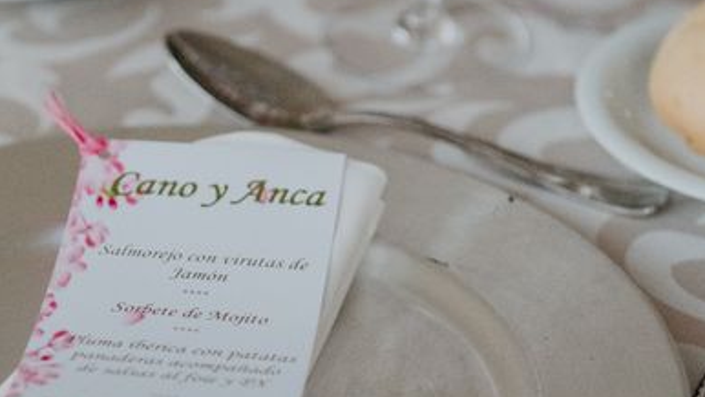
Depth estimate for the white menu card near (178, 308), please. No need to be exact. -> 33 in
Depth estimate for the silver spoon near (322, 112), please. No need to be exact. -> 39 in
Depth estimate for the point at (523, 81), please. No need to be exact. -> 41 in
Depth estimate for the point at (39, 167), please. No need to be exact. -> 36 in
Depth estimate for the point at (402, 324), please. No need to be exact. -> 34 in
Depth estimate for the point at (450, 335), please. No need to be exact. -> 34 in
